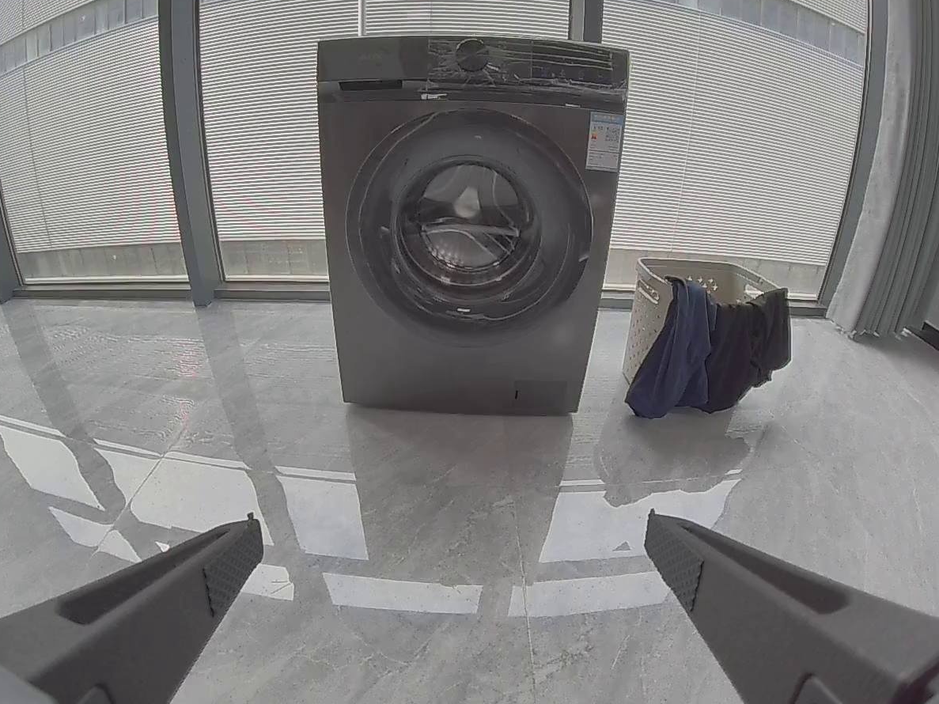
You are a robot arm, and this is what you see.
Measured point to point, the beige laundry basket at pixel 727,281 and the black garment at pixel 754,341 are 29.3 cm apart.
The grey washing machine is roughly 57.9 cm across.
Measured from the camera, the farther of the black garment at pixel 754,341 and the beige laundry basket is the beige laundry basket.
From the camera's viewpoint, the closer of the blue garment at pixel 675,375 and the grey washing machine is the grey washing machine.
